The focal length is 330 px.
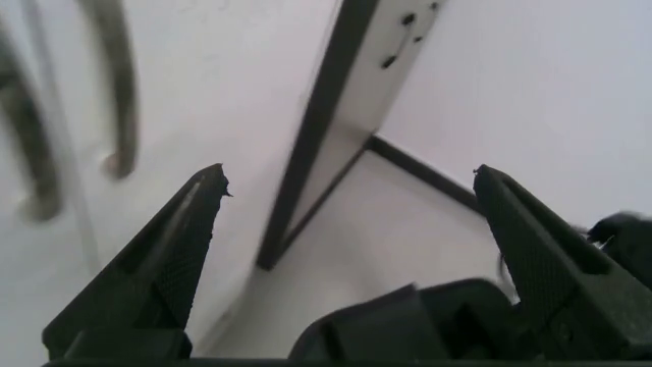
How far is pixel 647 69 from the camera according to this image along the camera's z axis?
691 mm

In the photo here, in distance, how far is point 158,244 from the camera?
84 millimetres
